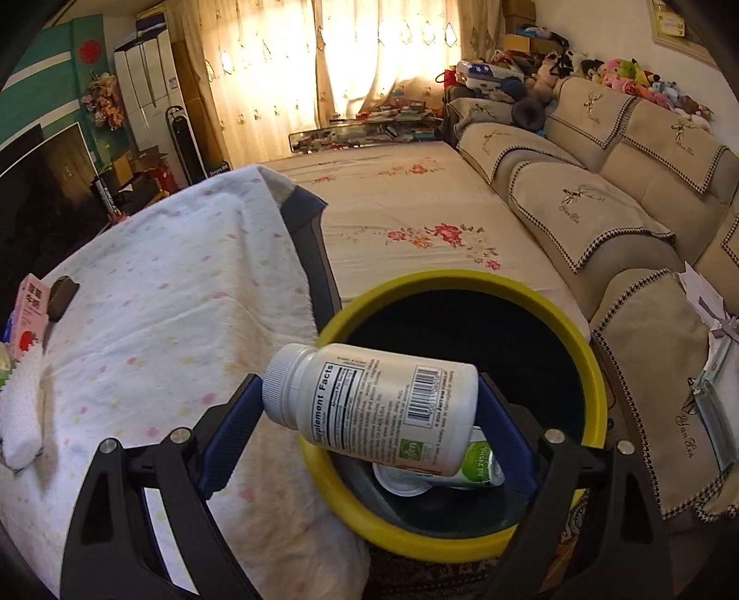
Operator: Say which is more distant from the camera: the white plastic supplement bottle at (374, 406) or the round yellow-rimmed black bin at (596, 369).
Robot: The round yellow-rimmed black bin
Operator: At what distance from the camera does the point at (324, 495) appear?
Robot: 13.8 cm
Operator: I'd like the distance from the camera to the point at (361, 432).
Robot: 8.9 cm
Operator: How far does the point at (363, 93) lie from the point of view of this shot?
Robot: 203.9 cm
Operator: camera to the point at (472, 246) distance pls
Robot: 101.7 cm
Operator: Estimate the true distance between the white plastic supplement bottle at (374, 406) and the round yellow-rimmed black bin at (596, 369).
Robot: 19.1 cm
